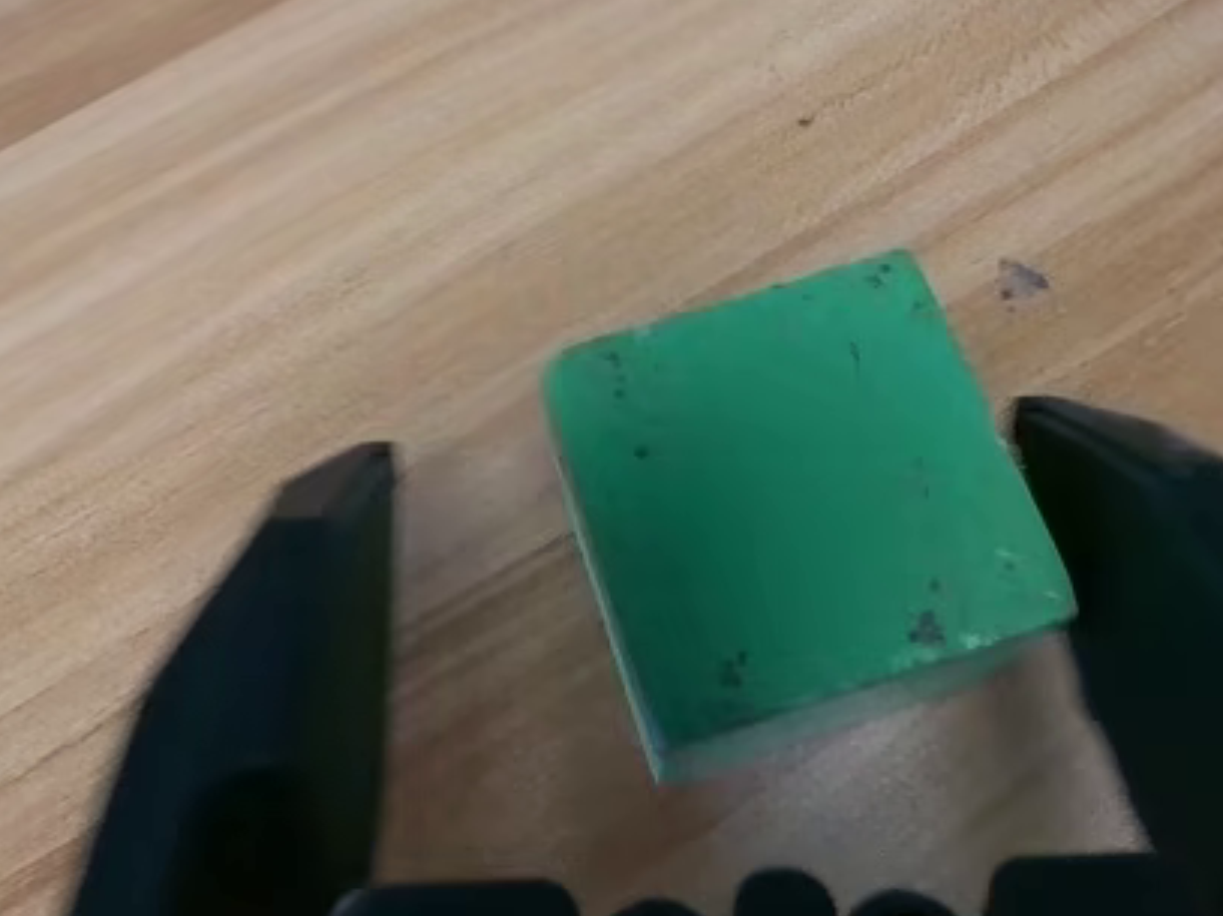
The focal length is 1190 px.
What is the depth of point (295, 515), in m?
0.101
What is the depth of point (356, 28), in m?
0.185
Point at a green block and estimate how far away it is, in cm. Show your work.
Pixel: (812, 530)
Edge pixels: (594, 573), (999, 438)
Span in pixels = √((999 - 594)² + (573 - 438)²) = 427 px
Real span ≈ 4.0 cm
Depth = focal length × real span / span in pixels = 1190 × 4.0 / 427 = 11.1 cm
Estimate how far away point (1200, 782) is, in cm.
8.7
